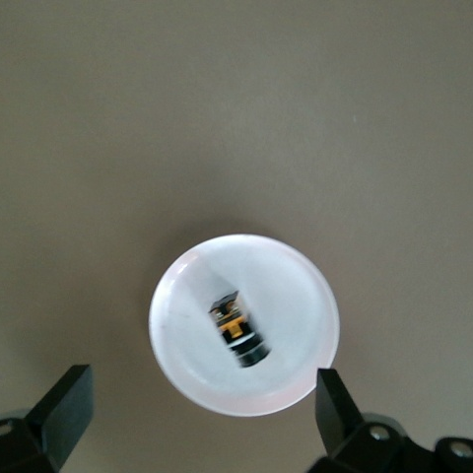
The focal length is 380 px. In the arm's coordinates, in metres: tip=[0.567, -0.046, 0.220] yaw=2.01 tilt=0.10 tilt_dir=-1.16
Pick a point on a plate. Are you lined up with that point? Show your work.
Plate: at (286, 295)
Spot straight below the gripper: (241, 273)
Offset right in the image ≈ 0.044 m
Offset up in the image ≈ -0.022 m
Image right, in the arm's axes = (cos(yaw), sin(yaw)) = (cos(2.01), sin(2.01)) = (-0.425, 0.905)
Image up, in the arm's axes = (-sin(yaw), cos(yaw)) = (-0.905, -0.425)
Move = offset right × image right + offset up × image up = 0.044 × (-0.425, 0.905) + (-0.022) × (-0.905, -0.425) = (0.001, 0.049) m
Goal = tip + move = (0.567, -0.046) + (0.001, 0.049) = (0.568, 0.003) m
Length of the move = √(0.001² + 0.049²) = 0.049 m
Lined up (within 0.02 m)? 0.049 ≥ 0.02, so no
